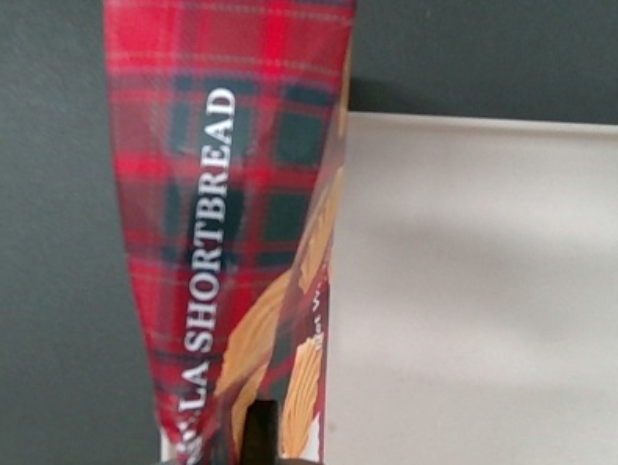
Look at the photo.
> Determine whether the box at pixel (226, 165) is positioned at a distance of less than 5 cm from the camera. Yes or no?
no
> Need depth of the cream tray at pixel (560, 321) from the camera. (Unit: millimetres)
255 mm or so.
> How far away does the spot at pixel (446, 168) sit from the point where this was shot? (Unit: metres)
Roughly 0.243 m.
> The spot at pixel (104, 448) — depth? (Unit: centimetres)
I'd estimate 24.9 cm.
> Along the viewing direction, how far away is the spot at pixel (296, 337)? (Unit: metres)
Looks like 0.156 m.
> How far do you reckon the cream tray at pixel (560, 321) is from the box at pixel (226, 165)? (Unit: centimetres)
They're about 20.8 cm apart.
